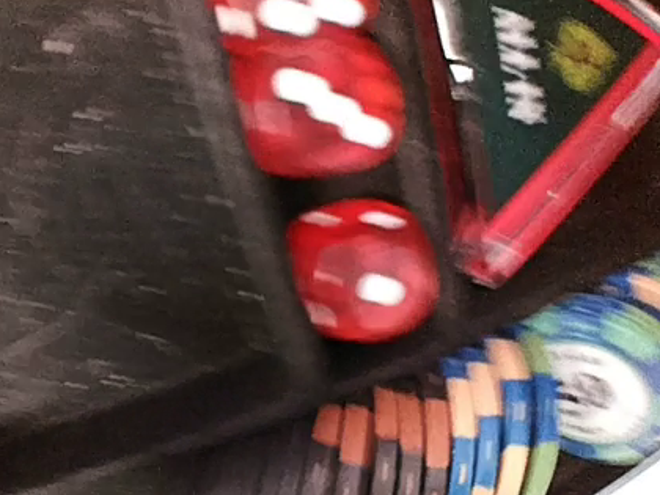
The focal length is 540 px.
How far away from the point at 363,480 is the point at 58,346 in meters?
0.052

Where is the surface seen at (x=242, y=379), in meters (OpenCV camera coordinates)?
(-0.014, 0.021, 0.084)

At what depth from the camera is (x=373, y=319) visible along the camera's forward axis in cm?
7.8

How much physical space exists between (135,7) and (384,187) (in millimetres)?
44

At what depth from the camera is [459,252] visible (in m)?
0.087

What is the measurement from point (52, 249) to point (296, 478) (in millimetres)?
50

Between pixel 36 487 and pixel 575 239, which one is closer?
pixel 36 487

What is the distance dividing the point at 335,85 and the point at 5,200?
48 mm

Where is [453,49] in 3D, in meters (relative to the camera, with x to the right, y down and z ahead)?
(0.019, -0.030, 0.076)

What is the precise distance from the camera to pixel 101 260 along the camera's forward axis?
0.074 meters

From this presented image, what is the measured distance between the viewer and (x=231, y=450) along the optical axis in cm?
8.0

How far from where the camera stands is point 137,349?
0.264 feet

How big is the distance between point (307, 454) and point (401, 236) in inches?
1.41

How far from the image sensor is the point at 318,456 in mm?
77

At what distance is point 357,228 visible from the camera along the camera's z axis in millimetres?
77

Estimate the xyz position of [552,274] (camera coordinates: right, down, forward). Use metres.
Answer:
(0.041, 0.004, 0.094)

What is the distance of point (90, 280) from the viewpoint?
2.92 inches

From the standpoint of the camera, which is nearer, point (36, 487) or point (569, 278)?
point (36, 487)

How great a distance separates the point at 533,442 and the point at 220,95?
0.072 metres

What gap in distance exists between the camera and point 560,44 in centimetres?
8.2
